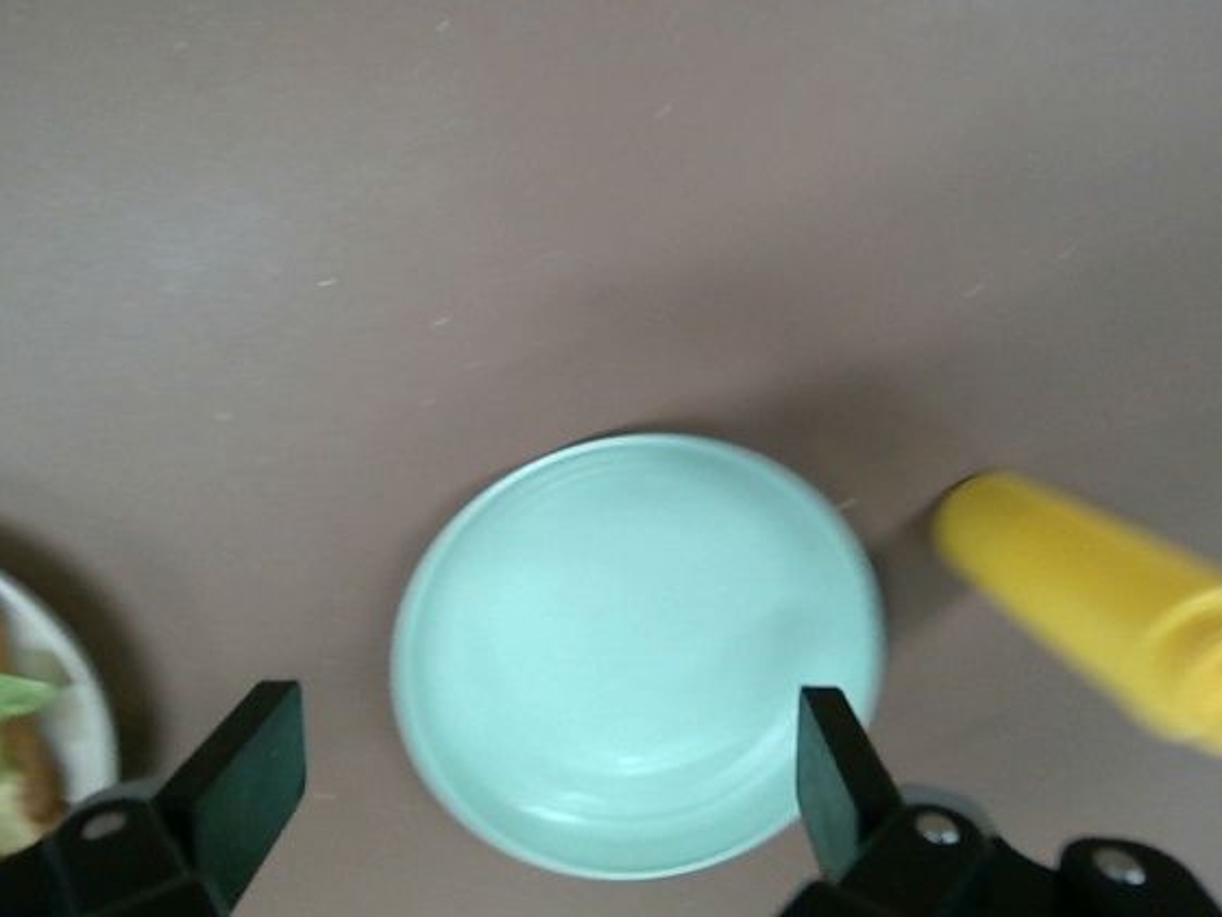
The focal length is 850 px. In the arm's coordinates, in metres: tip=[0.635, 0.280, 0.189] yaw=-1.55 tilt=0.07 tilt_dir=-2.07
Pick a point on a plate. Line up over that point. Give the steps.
Plate: at (617, 624)
Spot straight below the gripper: (556, 479)
Gap right in the picture ~ 0.026 m
Gap up in the picture ~ -0.068 m
Picture right, in the arm's axes = (cos(yaw), sin(yaw)) = (cos(-1.55), sin(-1.55)) = (0.021, -1.000)
Picture up, in the arm's axes = (-sin(yaw), cos(yaw)) = (1.000, 0.021)
Move = gap right * picture right + gap up * picture up = 0.026 * (0.021, -1.000) + (-0.068) * (1.000, 0.021) = (-0.067, -0.027) m
New position = tip + move = (0.635, 0.280) + (-0.067, -0.027) = (0.568, 0.253) m
Length of the move = sqrt((-0.067)**2 + (-0.027)**2) = 0.072 m
Already lined up (within 0.02 m)? 0.072 >= 0.02, so no
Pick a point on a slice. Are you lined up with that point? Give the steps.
Slice: at (16, 807)
Spot straight below the gripper: (556, 479)
Gap right in the picture ~ -0.223 m
Gap up in the picture ~ -0.130 m
Picture right, in the arm's axes = (cos(yaw), sin(yaw)) = (cos(-1.55), sin(-1.55)) = (0.021, -1.000)
Picture up, in the arm's axes = (-sin(yaw), cos(yaw)) = (1.000, 0.021)
Move = gap right * picture right + gap up * picture up = -0.223 * (0.021, -1.000) + (-0.130) * (1.000, 0.021) = (-0.135, 0.220) m
New position = tip + move = (0.635, 0.280) + (-0.135, 0.220) = (0.500, 0.500) m
Length of the move = sqrt((-0.135)**2 + 0.220**2) = 0.258 m
Lined up (within 0.02 m)? 0.258 >= 0.02, so no
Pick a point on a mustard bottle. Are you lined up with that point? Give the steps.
Mustard bottle: at (1199, 650)
Spot straight below the gripper: (556, 479)
Gap right in the picture ~ 0.177 m
Gap up in the picture ~ -0.022 m
Picture right, in the arm's axes = (cos(yaw), sin(yaw)) = (cos(-1.55), sin(-1.55)) = (0.021, -1.000)
Picture up, in the arm's axes = (-sin(yaw), cos(yaw)) = (1.000, 0.021)
Move = gap right * picture right + gap up * picture up = 0.177 * (0.021, -1.000) + (-0.022) * (1.000, 0.021) = (-0.018, -0.177) m
New position = tip + move = (0.635, 0.280) + (-0.018, -0.177) = (0.617, 0.103) m
Length of the move = sqrt((-0.018)**2 + (-0.177)**2) = 0.178 m
Lined up (within 0.02 m)? 0.178 >= 0.02, so no
